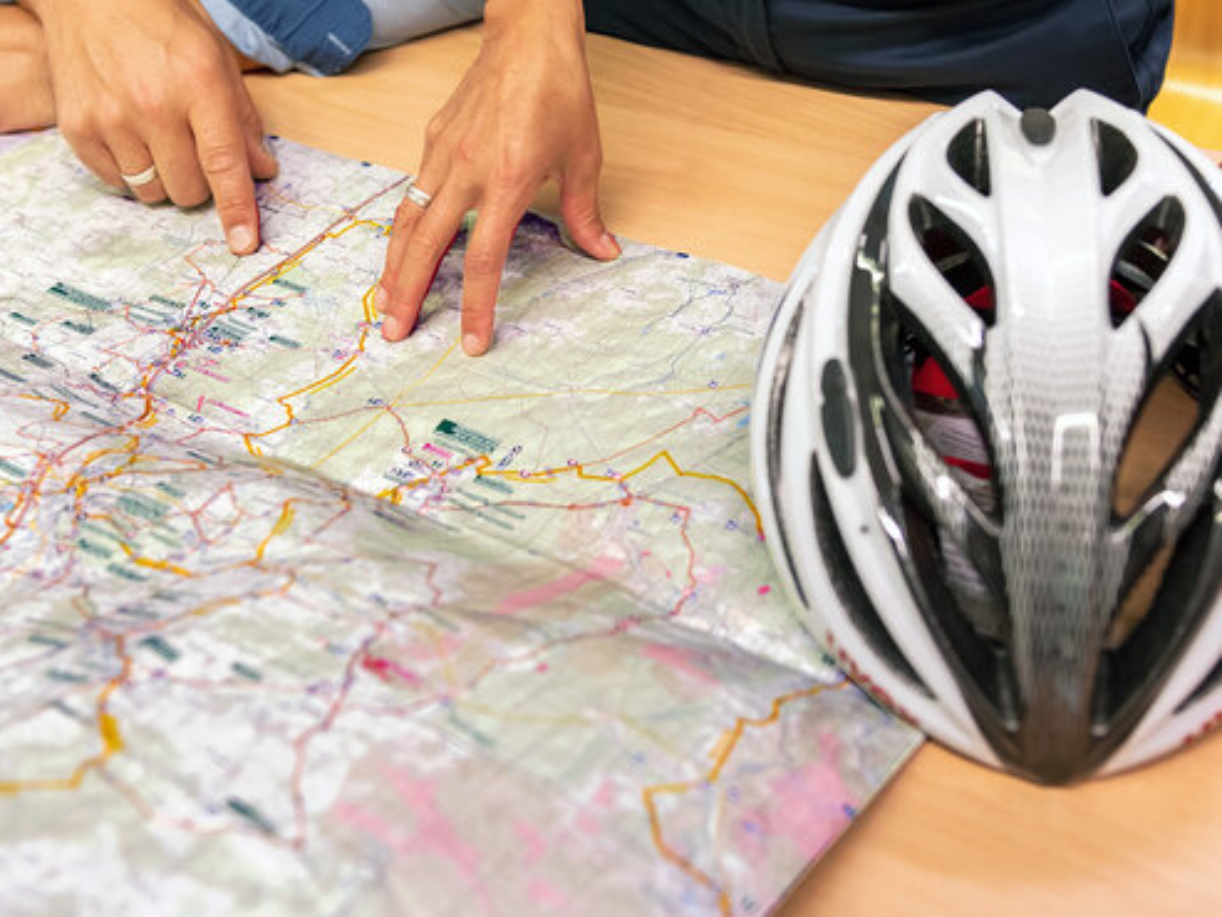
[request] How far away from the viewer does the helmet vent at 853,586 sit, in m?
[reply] roughly 0.785 m
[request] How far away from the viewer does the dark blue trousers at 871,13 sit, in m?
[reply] roughly 1.050 m
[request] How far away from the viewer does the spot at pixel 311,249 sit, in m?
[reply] roughly 1.019 m
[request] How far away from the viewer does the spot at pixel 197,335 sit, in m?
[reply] roughly 0.965 m
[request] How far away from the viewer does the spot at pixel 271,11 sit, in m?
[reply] roughly 1.137 m
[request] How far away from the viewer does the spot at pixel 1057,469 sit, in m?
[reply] roughly 0.752 m
